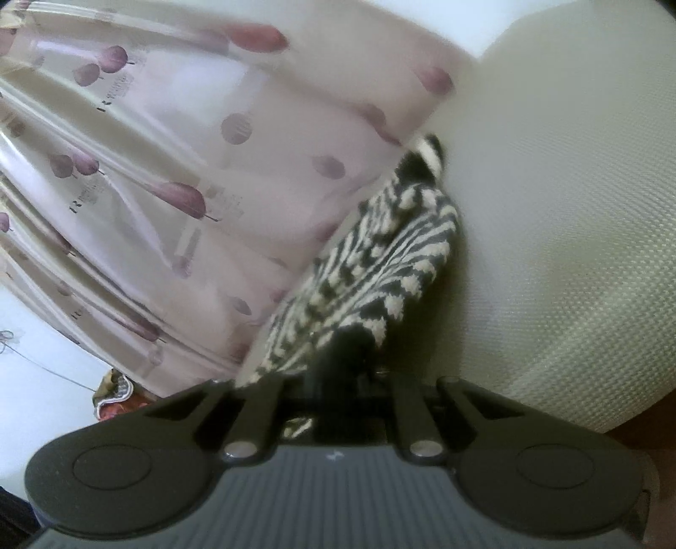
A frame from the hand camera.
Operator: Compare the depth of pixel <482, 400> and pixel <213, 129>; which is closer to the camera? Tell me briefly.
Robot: Closer: pixel <482, 400>
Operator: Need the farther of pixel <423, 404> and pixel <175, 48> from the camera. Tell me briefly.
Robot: Pixel <175, 48> is the more distant one.
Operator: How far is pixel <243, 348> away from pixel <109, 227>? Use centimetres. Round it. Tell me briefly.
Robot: My estimate is 63 centimetres.
